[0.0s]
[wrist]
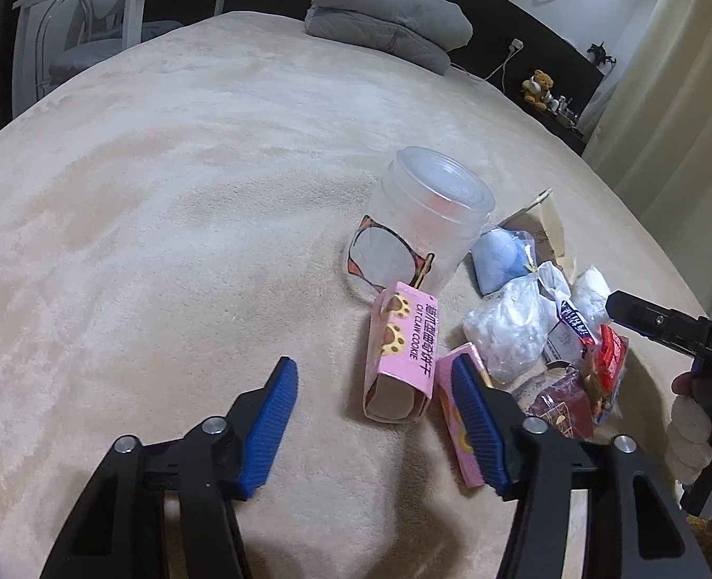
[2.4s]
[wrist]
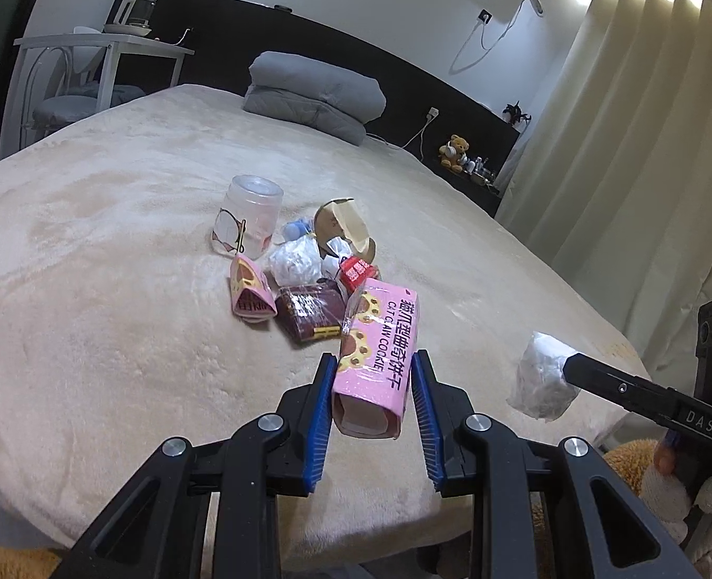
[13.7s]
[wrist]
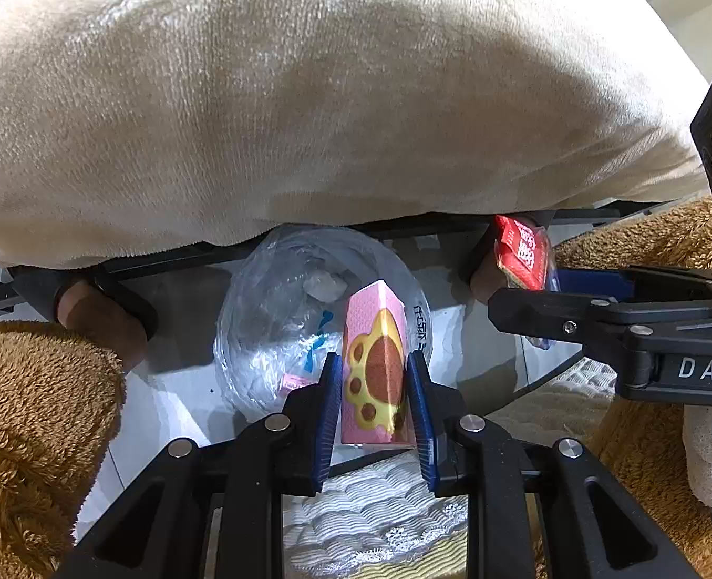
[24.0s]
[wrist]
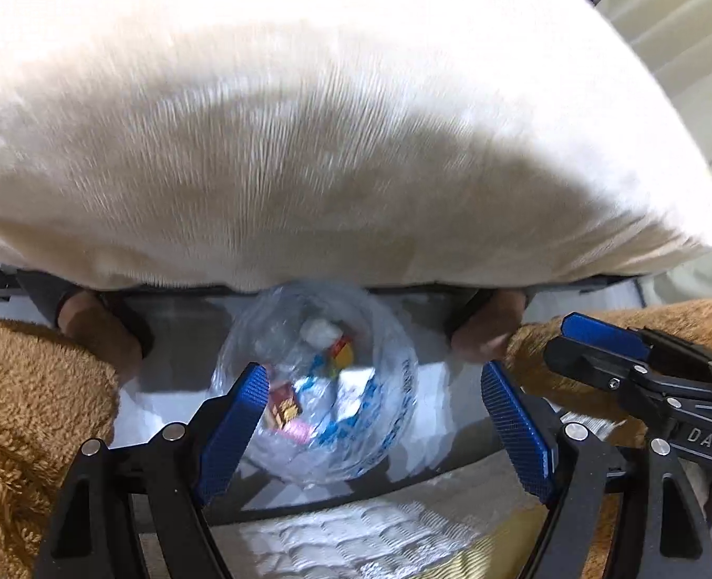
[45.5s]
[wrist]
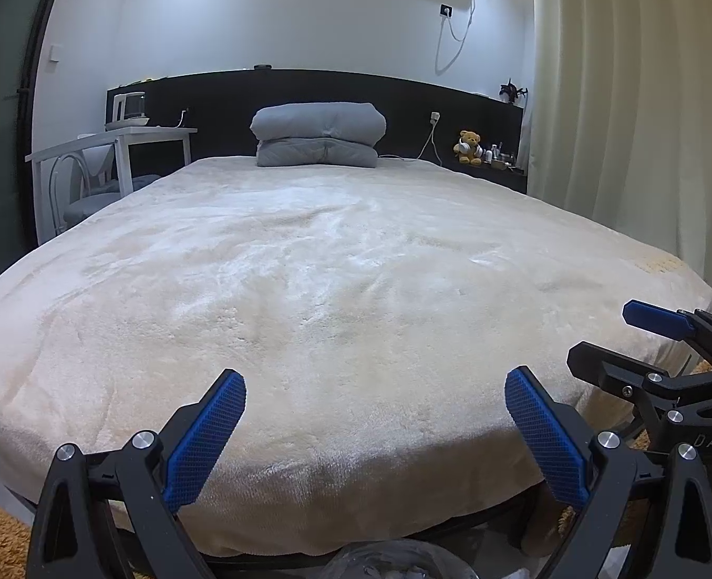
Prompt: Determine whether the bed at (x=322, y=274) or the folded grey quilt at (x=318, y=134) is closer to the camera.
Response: the bed

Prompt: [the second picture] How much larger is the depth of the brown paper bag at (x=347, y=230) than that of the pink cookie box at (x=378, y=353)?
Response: 28.2 cm

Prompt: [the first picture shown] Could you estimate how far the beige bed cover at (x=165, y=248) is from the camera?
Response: 14.8 cm

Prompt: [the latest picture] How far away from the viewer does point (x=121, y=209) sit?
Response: 60.2 cm

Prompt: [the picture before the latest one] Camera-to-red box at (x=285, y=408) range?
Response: 44.5 cm

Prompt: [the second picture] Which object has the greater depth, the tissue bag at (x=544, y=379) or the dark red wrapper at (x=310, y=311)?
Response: the dark red wrapper

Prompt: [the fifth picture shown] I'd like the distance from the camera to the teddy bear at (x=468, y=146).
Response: 201.0 cm

